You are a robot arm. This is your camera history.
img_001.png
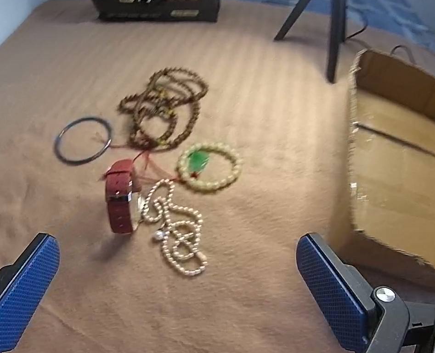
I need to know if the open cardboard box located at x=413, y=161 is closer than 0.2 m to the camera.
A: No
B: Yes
A
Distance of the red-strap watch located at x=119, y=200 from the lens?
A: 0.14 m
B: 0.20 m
B
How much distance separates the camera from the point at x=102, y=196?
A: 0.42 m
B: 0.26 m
B
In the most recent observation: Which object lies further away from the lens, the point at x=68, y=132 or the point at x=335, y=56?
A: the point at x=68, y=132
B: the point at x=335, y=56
B
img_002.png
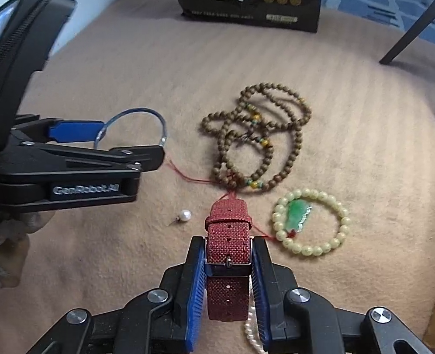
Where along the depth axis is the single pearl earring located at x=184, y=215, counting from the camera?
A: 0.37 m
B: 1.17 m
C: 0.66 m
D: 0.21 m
D
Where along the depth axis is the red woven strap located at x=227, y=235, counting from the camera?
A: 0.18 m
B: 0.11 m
B
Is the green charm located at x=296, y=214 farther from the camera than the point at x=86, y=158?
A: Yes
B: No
A
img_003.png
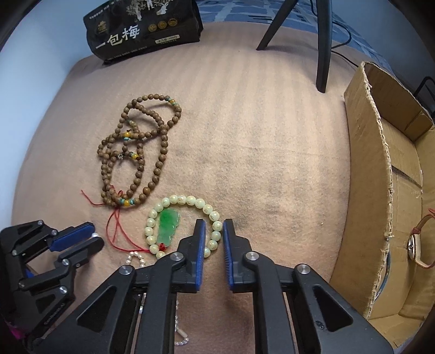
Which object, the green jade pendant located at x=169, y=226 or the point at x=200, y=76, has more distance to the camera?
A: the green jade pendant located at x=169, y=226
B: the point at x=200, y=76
B
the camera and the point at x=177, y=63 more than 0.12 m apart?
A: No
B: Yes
B
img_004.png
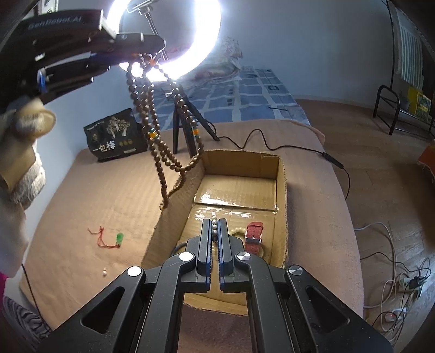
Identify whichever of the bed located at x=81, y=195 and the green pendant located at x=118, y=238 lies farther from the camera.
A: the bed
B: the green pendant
A
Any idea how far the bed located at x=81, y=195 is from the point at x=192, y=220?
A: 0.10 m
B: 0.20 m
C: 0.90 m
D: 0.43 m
D
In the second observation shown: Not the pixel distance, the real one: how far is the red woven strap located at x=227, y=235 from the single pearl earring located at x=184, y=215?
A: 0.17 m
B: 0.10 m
B
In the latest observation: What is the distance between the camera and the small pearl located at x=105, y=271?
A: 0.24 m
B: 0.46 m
A
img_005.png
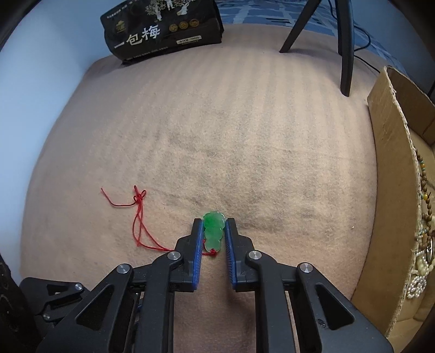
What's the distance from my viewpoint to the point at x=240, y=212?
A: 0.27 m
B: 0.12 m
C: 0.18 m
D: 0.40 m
B
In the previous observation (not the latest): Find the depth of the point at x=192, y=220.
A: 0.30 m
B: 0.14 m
A
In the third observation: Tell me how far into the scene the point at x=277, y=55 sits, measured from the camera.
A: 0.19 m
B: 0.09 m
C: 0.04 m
A
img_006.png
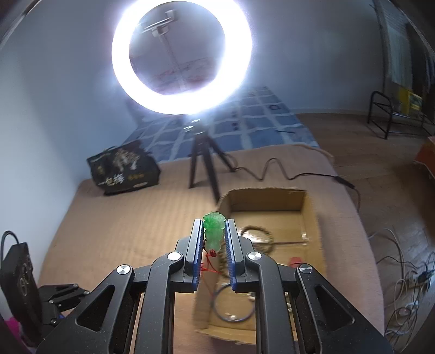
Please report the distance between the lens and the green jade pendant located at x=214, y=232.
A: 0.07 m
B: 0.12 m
B
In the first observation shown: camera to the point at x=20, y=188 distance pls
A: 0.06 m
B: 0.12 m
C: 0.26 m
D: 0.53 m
C
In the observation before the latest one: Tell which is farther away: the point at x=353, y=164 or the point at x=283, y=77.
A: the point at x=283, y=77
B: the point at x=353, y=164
A
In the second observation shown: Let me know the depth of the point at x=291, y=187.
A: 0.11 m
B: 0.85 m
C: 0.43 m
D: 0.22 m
D
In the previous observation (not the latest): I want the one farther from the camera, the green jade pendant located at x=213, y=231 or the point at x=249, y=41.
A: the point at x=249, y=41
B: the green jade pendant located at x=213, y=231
A
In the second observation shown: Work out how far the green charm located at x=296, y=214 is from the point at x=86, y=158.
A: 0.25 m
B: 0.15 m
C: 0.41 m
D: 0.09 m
B
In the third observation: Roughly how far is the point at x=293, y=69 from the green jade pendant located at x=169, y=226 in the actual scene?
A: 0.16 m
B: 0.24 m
B
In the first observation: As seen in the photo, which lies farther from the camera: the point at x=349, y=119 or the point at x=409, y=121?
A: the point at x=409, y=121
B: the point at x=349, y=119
A
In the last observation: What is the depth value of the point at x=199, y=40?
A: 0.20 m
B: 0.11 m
A
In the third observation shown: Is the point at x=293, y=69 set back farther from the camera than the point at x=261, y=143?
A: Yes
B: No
A
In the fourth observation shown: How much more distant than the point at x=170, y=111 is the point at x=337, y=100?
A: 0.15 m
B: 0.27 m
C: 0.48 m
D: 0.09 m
C
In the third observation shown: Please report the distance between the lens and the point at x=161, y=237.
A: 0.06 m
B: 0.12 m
B
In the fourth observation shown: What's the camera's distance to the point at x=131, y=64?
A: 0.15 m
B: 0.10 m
B
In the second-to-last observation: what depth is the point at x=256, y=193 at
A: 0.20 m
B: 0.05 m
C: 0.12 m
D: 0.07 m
C
